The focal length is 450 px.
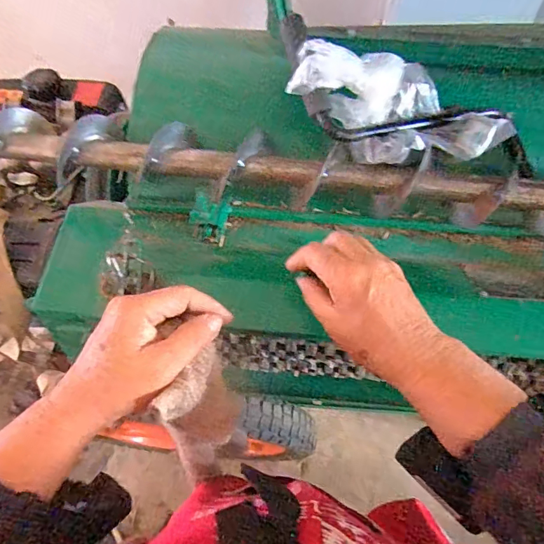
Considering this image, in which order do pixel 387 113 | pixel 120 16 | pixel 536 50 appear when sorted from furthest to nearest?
pixel 120 16
pixel 536 50
pixel 387 113

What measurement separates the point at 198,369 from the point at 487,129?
330 millimetres

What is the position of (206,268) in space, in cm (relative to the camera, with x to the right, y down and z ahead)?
(-7.0, -0.4, 47.6)

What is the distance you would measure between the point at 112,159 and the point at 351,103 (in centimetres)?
23.6

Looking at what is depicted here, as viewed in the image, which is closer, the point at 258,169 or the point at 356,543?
the point at 356,543

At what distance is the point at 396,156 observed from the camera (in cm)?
39.4

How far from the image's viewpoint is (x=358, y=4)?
1333 mm

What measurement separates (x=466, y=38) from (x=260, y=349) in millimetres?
403

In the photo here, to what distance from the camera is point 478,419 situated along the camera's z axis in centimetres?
29.6

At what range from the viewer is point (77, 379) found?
0.988 feet

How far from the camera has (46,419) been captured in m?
0.296

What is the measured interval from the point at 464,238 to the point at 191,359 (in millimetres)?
322

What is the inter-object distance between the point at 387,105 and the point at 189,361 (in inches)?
11.23

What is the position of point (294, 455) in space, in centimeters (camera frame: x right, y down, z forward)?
(4.8, 38.6, 94.1)

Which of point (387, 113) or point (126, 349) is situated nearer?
point (126, 349)

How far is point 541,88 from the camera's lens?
477 millimetres

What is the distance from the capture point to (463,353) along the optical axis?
1.005 ft

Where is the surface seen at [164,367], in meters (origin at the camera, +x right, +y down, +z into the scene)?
(-0.073, 0.065, 0.303)

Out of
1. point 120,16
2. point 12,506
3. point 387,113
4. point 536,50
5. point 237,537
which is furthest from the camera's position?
point 120,16

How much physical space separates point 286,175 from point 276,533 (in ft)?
0.990

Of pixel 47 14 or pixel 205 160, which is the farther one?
pixel 47 14

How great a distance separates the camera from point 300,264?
1.186 ft

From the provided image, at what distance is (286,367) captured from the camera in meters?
0.574
